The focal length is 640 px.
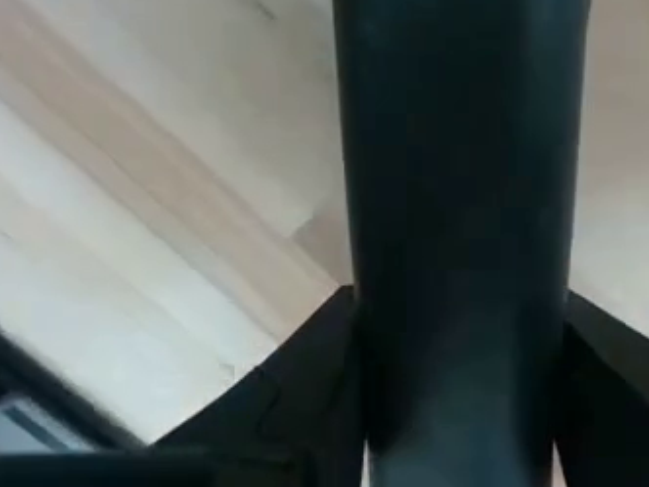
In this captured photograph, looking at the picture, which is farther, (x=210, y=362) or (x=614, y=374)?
(x=210, y=362)

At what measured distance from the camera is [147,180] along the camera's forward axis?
0.14m

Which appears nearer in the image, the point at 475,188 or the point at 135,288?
the point at 475,188

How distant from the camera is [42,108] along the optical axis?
5.49 inches

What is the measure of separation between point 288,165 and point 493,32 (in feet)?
0.22

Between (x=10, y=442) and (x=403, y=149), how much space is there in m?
0.18

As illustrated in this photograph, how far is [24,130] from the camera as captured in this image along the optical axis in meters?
0.14

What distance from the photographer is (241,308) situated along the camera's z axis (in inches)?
5.91

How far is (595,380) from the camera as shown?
3.04 inches

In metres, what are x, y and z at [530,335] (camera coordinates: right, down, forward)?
(0.026, 0.012, 0.078)

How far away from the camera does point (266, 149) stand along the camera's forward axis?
0.411 ft

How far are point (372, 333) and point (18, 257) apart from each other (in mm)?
118

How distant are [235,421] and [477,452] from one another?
0.04m

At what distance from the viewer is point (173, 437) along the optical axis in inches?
2.45

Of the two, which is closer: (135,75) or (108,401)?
(135,75)

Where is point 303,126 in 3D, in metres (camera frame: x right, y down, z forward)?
(-0.003, -0.022, 0.120)

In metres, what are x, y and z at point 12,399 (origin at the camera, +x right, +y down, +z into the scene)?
(-0.090, 0.045, 0.199)

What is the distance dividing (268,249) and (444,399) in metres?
0.07

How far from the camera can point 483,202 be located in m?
0.07

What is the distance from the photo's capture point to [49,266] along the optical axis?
0.545 feet

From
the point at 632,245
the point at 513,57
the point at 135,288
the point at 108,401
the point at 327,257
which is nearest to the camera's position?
the point at 513,57

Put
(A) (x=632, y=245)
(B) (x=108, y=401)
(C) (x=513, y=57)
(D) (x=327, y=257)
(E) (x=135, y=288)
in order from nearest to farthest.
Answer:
(C) (x=513, y=57)
(A) (x=632, y=245)
(D) (x=327, y=257)
(E) (x=135, y=288)
(B) (x=108, y=401)

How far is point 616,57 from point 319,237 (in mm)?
67
